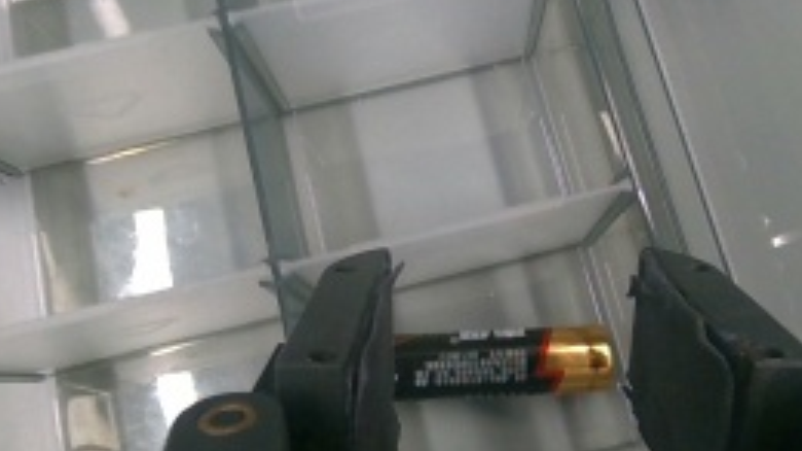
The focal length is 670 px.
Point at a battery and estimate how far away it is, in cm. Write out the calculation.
Position in the image: (504, 359)
Opposite edges: (504, 333), (507, 394)
Apparent size = sqrt((507 - 504)^2 + (394 - 333)^2) = 61 px
Real size ≈ 1.3 cm
Distance = focal length * real size / apparent size = 670 * 1.3 / 61 = 14.3 cm
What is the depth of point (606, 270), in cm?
15.4
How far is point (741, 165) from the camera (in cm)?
15.8
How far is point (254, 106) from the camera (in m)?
0.14
